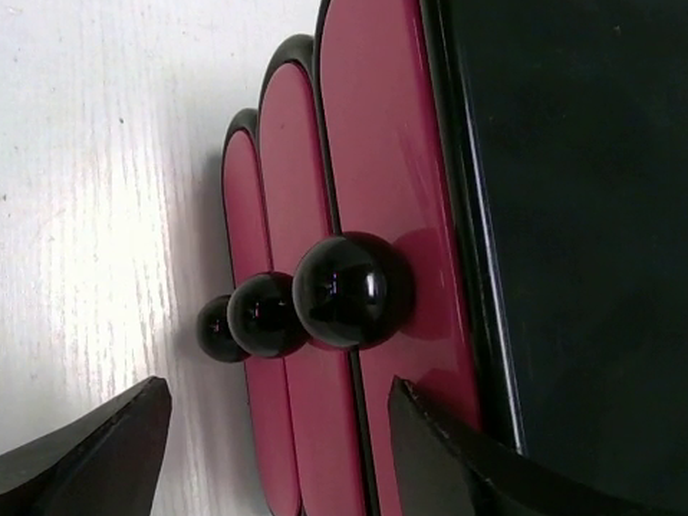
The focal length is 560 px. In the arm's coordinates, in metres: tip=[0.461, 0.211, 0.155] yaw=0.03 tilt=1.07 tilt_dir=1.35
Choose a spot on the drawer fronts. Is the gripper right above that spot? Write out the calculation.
Drawer fronts: at (339, 394)
Where the gripper would land: (173, 397)
Offset right in the picture: about 0.029 m
Offset up in the picture: about 0.001 m
Picture right, in the arm's axes = (cos(yaw), sin(yaw)) = (cos(0.03), sin(0.03)) = (1.000, 0.030)
Picture up, in the arm's axes = (-sin(yaw), cos(yaw)) = (-0.030, 1.000)
Move = offset right * picture right + offset up * picture up = 0.029 * (1.000, 0.030) + 0.001 * (-0.030, 1.000) = (0.029, 0.002) m
Goal = tip + move = (0.461, 0.211) + (0.029, 0.002) = (0.490, 0.213) m
Length of the move = sqrt(0.029^2 + 0.002^2) = 0.029 m
Lined up (within 0.02 m)? 0.029 >= 0.02, so no
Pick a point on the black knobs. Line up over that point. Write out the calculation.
Black knobs: at (341, 291)
Where the gripper would land: (173, 397)
Offset right in the picture: about 0.004 m
Offset up in the picture: about 0.024 m
Picture right, in the arm's axes = (cos(yaw), sin(yaw)) = (cos(0.03), sin(0.03)) = (1.000, 0.030)
Picture up, in the arm's axes = (-sin(yaw), cos(yaw)) = (-0.030, 1.000)
Move = offset right * picture right + offset up * picture up = 0.004 * (1.000, 0.030) + 0.024 * (-0.030, 1.000) = (0.003, 0.024) m
Goal = tip + move = (0.461, 0.211) + (0.003, 0.024) = (0.464, 0.235) m
Length of the move = sqrt(0.003^2 + 0.024^2) = 0.024 m
Already lined up (within 0.02 m)? 0.024 >= 0.02, so no
